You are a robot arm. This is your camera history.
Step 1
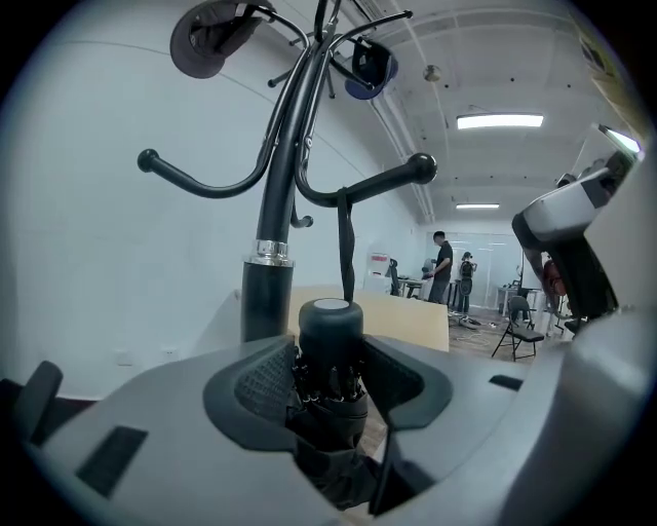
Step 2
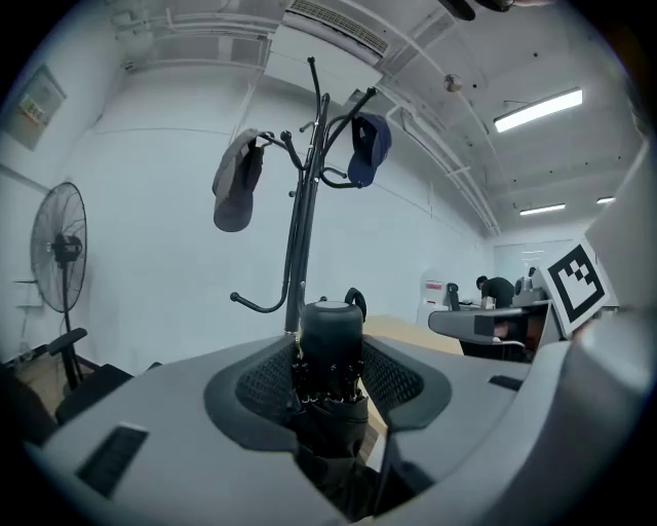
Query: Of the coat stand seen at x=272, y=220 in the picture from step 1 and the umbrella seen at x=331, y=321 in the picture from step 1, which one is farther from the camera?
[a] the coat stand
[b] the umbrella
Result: [a]
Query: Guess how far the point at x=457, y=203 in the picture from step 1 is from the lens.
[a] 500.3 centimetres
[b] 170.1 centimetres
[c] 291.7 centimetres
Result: [a]
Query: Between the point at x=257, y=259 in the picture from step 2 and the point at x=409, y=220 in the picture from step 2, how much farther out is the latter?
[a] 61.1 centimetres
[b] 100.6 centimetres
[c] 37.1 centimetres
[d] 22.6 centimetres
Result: [b]
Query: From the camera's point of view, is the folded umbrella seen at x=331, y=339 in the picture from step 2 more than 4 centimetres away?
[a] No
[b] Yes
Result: [b]
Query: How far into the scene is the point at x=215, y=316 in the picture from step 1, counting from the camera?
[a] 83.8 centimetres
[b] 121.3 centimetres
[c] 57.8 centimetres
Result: [a]
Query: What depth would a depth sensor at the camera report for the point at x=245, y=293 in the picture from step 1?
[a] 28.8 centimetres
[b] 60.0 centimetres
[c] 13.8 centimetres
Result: [c]
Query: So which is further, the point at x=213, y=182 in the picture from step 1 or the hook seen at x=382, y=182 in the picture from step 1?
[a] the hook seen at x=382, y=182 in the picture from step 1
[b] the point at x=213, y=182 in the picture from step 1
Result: [b]
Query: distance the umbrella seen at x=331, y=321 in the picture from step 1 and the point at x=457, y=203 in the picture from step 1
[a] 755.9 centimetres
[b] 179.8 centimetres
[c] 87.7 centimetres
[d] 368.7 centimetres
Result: [a]
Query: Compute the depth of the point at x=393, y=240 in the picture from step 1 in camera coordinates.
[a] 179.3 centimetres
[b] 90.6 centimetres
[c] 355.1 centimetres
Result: [c]
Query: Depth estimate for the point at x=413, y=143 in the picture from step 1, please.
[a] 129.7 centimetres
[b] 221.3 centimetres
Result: [b]
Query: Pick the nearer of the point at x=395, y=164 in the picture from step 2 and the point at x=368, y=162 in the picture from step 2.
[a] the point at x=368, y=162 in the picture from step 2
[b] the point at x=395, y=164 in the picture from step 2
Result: [a]
